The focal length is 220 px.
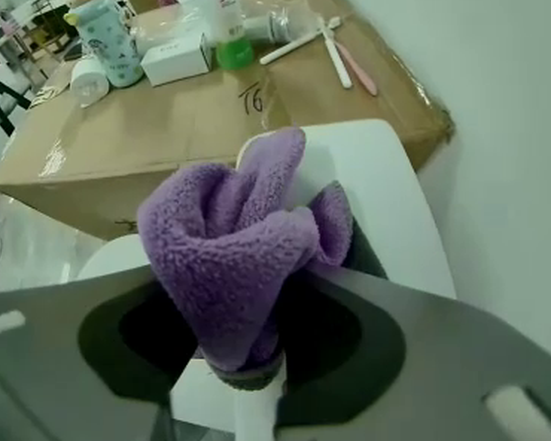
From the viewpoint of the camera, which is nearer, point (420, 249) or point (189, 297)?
point (189, 297)

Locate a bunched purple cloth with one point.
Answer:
[233, 239]

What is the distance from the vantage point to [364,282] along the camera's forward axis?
0.254 ft

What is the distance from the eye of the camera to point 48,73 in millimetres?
1402

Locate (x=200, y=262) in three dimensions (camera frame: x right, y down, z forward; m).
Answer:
(-0.022, 0.013, 0.066)

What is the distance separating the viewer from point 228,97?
11.19 inches

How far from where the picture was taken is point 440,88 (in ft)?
0.75

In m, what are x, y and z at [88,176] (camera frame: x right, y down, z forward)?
(-0.263, -0.045, 0.252)

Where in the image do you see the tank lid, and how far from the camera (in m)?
(395,200), 0.141 m

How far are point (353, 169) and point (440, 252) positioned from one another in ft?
0.25

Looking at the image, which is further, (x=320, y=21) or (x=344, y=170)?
(x=320, y=21)

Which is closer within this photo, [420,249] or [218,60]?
[420,249]

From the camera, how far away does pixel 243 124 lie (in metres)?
0.26

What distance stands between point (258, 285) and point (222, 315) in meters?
0.02

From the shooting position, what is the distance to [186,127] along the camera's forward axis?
26.9cm

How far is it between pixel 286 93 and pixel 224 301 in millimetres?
289

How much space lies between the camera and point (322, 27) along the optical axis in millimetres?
299

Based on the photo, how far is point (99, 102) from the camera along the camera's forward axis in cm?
30.9

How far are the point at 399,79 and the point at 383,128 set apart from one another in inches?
7.30
